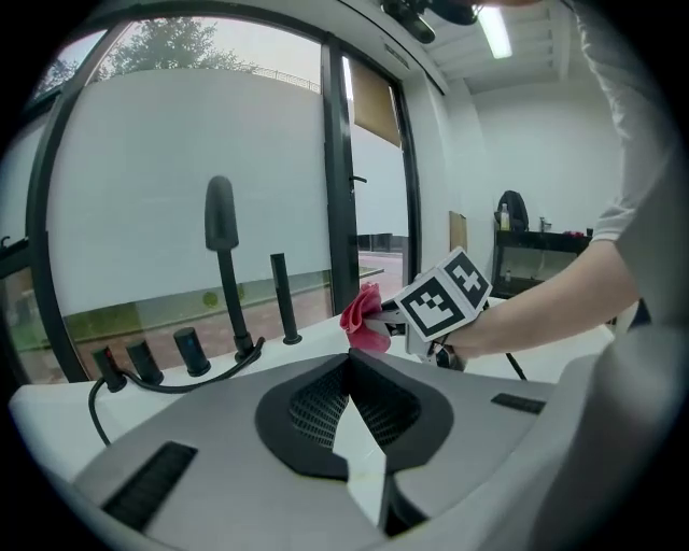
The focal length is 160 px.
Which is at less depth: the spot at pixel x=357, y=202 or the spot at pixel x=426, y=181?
spot at pixel x=357, y=202
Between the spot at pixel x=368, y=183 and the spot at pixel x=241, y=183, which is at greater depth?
spot at pixel x=368, y=183
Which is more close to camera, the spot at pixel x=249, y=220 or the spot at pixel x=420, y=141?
spot at pixel x=249, y=220
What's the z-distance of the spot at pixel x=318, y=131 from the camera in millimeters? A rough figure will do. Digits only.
754
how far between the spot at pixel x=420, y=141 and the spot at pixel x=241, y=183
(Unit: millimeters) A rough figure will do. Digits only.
1549
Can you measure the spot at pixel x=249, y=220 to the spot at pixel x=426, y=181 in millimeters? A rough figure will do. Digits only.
1436
